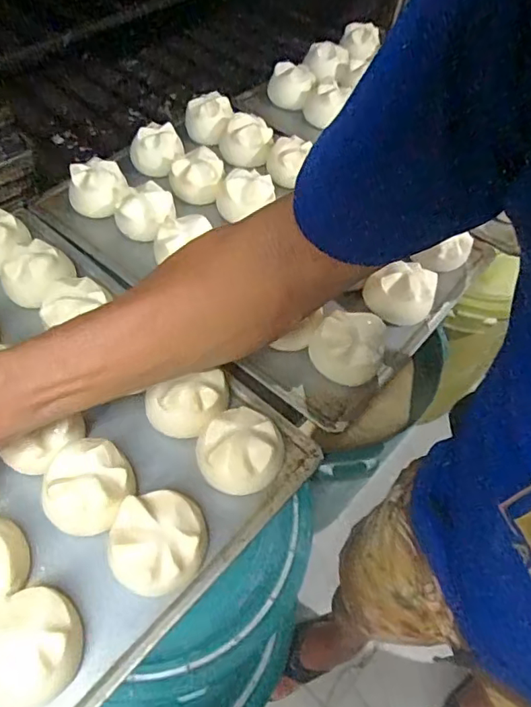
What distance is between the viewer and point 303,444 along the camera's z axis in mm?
459

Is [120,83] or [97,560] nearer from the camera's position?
[97,560]

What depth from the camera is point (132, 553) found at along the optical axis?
35.1 cm

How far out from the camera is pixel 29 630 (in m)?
0.321

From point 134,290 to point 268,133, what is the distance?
40.9 centimetres

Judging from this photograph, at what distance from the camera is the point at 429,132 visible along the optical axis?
277mm

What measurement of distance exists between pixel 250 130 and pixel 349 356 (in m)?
0.350

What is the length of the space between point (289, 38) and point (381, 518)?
816 millimetres

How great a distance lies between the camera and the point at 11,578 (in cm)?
34.6

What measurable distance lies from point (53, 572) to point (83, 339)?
19.0 centimetres

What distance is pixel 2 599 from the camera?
34.0 centimetres

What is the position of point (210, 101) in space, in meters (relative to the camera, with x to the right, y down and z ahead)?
(-0.075, -0.327, 0.680)

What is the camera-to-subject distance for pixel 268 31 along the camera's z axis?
2.924 feet

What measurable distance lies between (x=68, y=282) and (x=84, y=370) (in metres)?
0.191

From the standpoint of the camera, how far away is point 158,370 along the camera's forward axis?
13.71 inches

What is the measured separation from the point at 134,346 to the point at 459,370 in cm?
101.3

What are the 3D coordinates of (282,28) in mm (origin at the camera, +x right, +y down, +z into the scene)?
(24, -552, 900)

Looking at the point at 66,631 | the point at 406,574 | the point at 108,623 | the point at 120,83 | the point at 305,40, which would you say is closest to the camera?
the point at 66,631

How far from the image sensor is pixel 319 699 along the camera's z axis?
1.047 meters

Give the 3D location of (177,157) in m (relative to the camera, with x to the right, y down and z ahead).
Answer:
(-0.110, -0.240, 0.633)

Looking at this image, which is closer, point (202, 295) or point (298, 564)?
point (202, 295)

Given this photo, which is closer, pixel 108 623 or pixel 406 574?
pixel 108 623

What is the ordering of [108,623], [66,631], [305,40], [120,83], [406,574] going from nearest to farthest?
[66,631]
[108,623]
[406,574]
[120,83]
[305,40]
